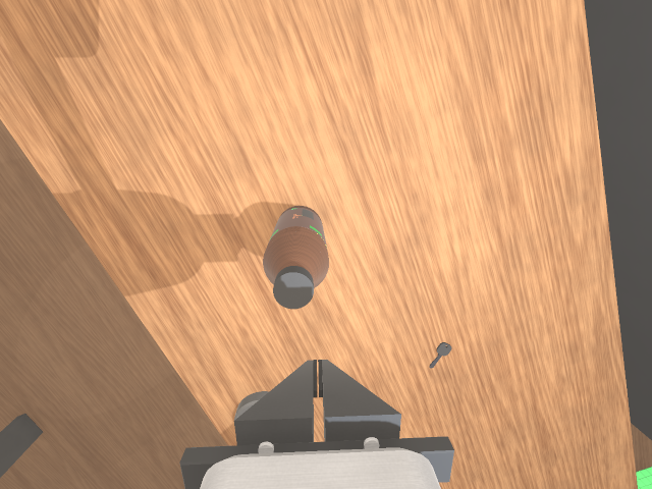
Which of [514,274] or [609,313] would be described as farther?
[609,313]

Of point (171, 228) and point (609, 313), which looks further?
point (609, 313)

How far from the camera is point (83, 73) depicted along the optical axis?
0.335m

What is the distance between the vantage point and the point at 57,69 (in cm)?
33.3

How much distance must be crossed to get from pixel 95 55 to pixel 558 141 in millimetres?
558

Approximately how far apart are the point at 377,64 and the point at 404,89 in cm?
4.2

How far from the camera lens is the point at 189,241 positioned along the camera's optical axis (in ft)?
1.309

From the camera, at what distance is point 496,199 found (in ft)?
1.330

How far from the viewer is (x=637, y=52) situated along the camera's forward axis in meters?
0.409

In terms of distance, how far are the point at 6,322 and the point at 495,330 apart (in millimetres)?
1653

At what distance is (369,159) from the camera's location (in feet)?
1.248

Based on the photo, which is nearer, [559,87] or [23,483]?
[559,87]

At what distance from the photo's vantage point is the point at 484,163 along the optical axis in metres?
0.390

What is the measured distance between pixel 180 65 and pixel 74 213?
8.89 inches

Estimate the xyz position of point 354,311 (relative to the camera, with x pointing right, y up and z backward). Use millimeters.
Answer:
(41, -98, -444)

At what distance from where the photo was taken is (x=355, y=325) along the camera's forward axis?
0.451m

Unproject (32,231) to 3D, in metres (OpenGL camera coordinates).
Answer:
(-1.036, 0.045, -1.066)

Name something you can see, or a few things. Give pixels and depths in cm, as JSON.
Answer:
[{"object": "key", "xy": [441, 351], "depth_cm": 47.1}, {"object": "bottle", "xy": [296, 256], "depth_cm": 24.5}]
